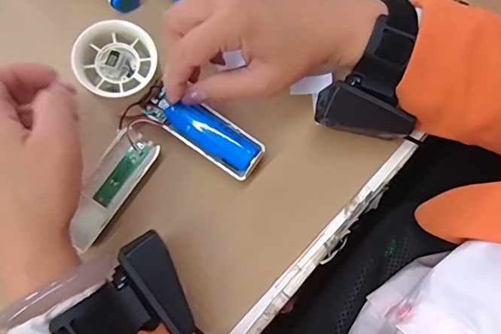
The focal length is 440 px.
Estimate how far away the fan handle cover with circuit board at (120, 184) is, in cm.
33.3
